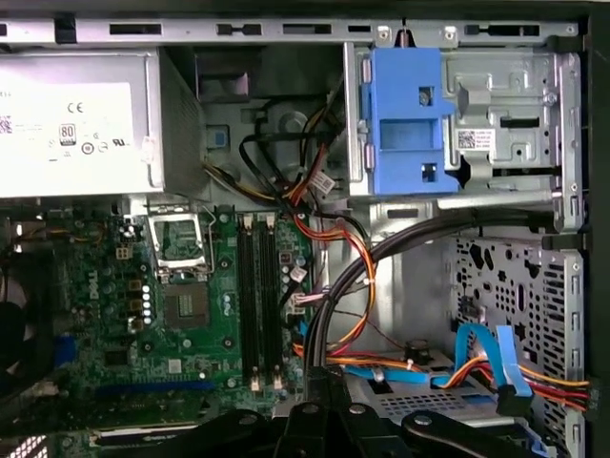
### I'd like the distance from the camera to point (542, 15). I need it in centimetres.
21.5 cm.

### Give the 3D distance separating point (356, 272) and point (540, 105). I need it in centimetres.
16.2 cm.

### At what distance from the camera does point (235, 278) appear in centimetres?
35.6 cm.

